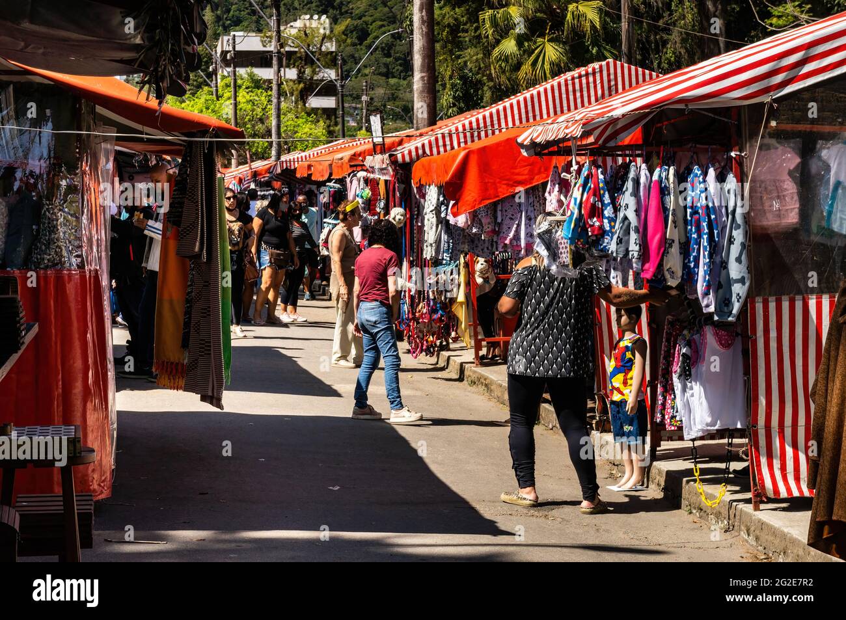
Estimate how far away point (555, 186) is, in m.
8.633
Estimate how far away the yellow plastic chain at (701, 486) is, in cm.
718.4
